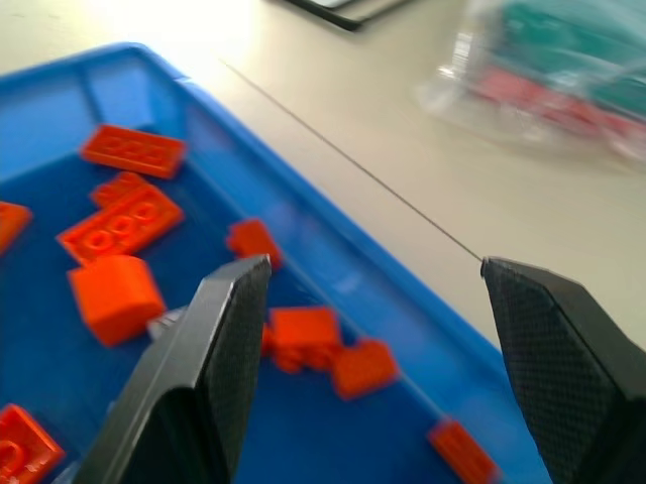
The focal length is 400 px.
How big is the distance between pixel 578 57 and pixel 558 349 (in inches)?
13.66

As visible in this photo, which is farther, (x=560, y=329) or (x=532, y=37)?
(x=532, y=37)

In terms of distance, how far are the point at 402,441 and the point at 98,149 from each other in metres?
0.26

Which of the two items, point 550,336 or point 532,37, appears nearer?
point 550,336

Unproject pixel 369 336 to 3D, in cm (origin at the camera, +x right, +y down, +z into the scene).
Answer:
(2.8, 5.2, 21.7)

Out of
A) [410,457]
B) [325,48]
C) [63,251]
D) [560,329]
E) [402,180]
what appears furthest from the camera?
[325,48]

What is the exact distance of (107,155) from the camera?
262 mm

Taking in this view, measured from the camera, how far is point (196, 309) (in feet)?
0.23

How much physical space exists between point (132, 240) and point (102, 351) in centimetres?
6.6

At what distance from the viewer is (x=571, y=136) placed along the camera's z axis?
36.4cm

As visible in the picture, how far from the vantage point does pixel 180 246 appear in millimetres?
241

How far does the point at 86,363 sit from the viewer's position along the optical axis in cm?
19.8

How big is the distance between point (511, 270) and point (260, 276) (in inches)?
2.19

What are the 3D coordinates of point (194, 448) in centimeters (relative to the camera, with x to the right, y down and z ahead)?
(-1.9, 3.2, 6.1)

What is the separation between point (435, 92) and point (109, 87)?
250 mm

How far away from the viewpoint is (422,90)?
0.38 metres

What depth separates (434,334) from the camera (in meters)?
0.21

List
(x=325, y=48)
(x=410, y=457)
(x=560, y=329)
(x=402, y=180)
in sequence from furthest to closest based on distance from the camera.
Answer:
(x=325, y=48), (x=402, y=180), (x=410, y=457), (x=560, y=329)

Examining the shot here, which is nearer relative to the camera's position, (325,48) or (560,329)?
(560,329)

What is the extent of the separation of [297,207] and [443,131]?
0.19m

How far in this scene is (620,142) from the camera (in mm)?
359

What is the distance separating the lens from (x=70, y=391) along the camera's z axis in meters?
0.19

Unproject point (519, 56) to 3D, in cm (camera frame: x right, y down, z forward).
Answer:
(16.4, -15.1, 32.1)
